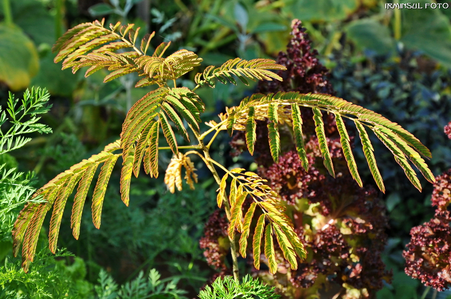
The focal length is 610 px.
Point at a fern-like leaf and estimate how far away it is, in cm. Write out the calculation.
Position in the image: (241, 71)
Opposite edges: (197, 77), (285, 67)
Size in the image = √((285 − 197)² + (77 − 67)²) = 89 px
Actual size ≈ 7.2 cm
Distance = focal length × actual size / size in the image = 610 × 7.2 / 89 = 49.3 cm
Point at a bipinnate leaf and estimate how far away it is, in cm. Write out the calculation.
Position in the image: (59, 201)
Opposite edges: (14, 254), (117, 140)
Size in the image = √((117 − 14)² + (254 − 140)²) = 154 px
Actual size ≈ 12.3 cm
Distance = focal length × actual size / size in the image = 610 × 12.3 / 154 = 48.7 cm
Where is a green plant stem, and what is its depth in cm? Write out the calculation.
Position in the image: (225, 203)
Opposite edges: (190, 126), (238, 280)
Size in the image = √((238 − 190)² + (280 − 126)²) = 161 px
Actual size ≈ 14.1 cm
Distance = focal length × actual size / size in the image = 610 × 14.1 / 161 = 53.4 cm
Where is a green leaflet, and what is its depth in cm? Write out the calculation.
Position in the image: (81, 198)
Opposite edges: (74, 237), (91, 163)
Size in the image = √((91 − 74)² + (237 − 163)²) = 76 px
Actual size ≈ 5.9 cm
Distance = focal length × actual size / size in the image = 610 × 5.9 / 76 = 47.4 cm
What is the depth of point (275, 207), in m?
0.490
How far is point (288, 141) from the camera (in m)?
0.623
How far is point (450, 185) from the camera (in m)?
0.540
